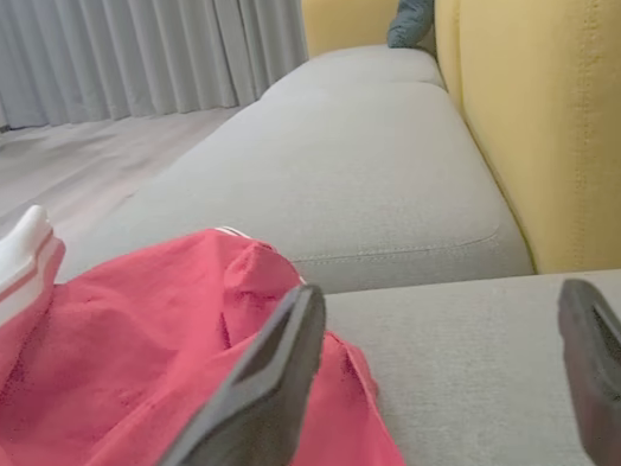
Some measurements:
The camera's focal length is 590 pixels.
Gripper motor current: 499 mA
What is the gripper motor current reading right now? The gripper motor current is 499 mA.
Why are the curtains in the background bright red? The curtains aren't bright red; they're grey.
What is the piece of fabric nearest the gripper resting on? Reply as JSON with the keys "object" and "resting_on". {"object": "pinkish-red fabric", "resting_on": "grey sofa seat"}
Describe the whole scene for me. A long sofa with grey seat cushions and a yellow back stretches away from the camera, with a crumpled pinkish-red cloth item with white trim lying on the near end. Two dark gripper fingers show at the bottom of the view. Behind the sofa are a pale floor and long grey curtains.
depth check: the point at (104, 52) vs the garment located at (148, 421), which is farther point at (104, 52)
